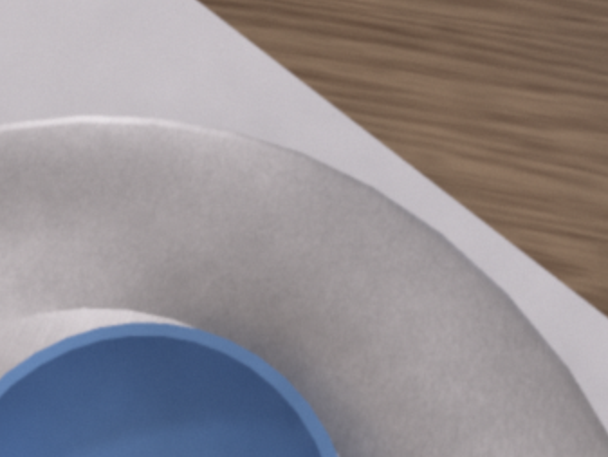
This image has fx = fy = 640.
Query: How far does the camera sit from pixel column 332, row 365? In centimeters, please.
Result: roughly 15.6 centimeters
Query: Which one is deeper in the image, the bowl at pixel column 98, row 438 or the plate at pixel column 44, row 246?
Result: the plate
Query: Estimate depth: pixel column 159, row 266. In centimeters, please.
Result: roughly 16.4 centimeters
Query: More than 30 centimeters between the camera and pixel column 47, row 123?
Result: no
